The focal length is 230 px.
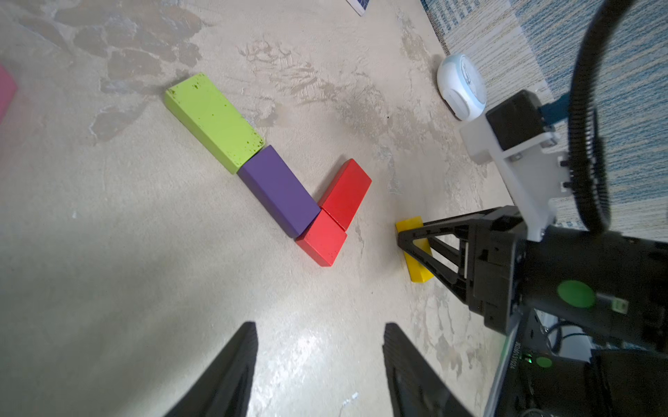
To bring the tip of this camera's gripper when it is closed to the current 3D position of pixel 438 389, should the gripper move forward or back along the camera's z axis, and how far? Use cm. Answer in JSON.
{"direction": "back", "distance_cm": 2.9}

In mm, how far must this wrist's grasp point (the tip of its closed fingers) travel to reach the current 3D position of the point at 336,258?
87

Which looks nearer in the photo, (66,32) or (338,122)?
(66,32)

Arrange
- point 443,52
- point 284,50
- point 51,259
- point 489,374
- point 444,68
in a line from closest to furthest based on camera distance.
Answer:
point 51,259, point 284,50, point 489,374, point 444,68, point 443,52

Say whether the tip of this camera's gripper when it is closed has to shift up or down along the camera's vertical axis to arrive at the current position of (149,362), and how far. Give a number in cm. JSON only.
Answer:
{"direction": "down", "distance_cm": 2.5}

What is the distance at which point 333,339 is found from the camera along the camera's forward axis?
0.177m

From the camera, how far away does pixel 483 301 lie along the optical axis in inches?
6.71

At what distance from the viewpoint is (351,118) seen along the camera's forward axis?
25.8 cm

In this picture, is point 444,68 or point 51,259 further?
point 444,68

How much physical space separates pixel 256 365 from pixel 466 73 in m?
0.471

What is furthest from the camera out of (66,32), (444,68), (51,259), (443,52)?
(443,52)

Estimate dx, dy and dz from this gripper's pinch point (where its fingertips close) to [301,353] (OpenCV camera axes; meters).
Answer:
(-0.016, 0.047, 0.066)

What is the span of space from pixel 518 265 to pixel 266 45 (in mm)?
264

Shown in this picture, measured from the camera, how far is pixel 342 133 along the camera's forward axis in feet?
0.802

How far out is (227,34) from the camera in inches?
7.72

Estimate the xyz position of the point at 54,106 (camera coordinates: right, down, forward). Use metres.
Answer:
(-0.144, -0.048, 0.124)

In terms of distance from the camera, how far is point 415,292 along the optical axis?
0.794ft

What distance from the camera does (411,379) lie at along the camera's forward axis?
6.8cm

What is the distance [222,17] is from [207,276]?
19.7 cm

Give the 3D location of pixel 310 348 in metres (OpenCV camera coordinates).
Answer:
(-0.010, 0.097, 0.166)

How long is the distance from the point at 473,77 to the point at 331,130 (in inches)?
12.78

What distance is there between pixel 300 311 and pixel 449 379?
0.618 ft

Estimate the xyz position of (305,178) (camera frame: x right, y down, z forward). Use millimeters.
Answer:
(-16, -20, 204)

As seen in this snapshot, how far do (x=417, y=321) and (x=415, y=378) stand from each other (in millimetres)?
188

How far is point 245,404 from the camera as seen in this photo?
8.4cm

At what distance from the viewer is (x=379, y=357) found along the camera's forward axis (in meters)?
0.197

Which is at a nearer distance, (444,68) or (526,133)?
(526,133)
